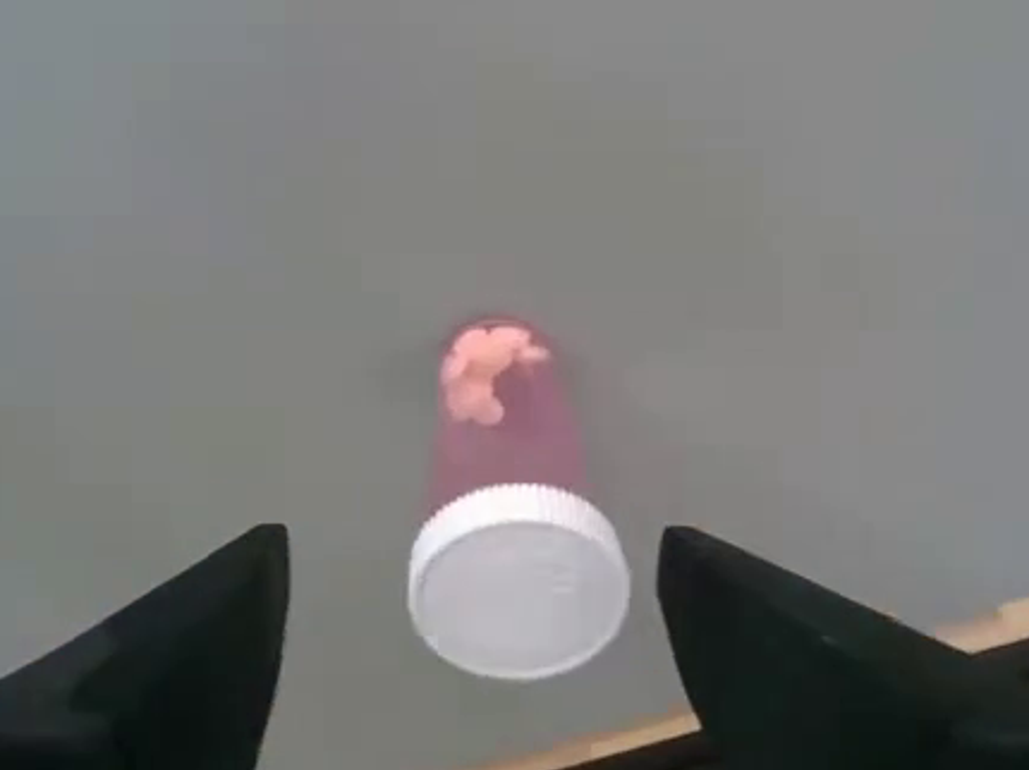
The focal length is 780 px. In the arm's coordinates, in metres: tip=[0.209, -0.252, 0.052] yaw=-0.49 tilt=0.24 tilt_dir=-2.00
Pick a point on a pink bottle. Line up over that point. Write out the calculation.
Pink bottle: at (520, 570)
Spot straight below the gripper: (477, 558)
Gap right in the image ≈ 0.002 m
Gap up in the image ≈ 0.015 m
Image right, in the arm's axes = (cos(yaw), sin(yaw)) = (cos(-0.49), sin(-0.49)) = (0.882, -0.471)
Image up, in the arm's axes = (-sin(yaw), cos(yaw)) = (0.471, 0.882)
Move = gap right × image right + gap up × image up = 0.002 × (0.882, -0.471) + 0.015 × (0.471, 0.882) = (0.009, 0.012) m
Goal = tip + move = (0.209, -0.252) + (0.009, 0.012) = (0.218, -0.240) m
Length of the move = √(0.009² + 0.012²) = 0.015 m
Lined up before the move (within 0.02 m)? 0.015 < 0.02, so yes
